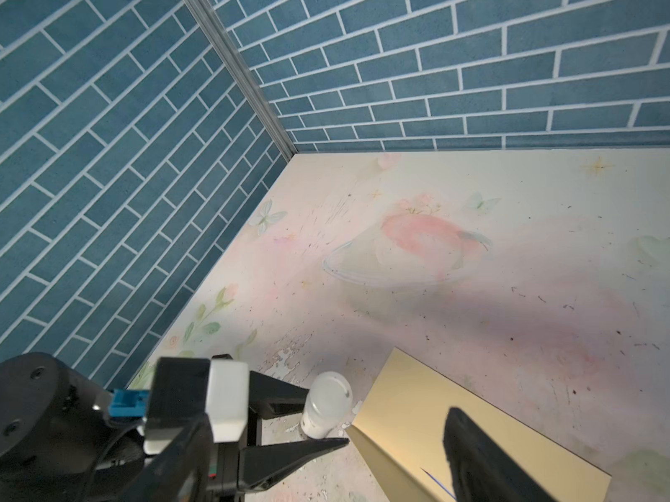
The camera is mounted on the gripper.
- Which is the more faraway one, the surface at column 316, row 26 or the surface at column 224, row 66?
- The surface at column 224, row 66 is farther.
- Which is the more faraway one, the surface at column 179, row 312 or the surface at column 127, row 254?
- The surface at column 179, row 312 is farther.
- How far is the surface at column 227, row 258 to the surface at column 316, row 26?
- approx 488 millimeters
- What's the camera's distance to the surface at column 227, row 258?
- Somewhere near 682 millimeters.
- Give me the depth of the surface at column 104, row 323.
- Around 577 millimeters.
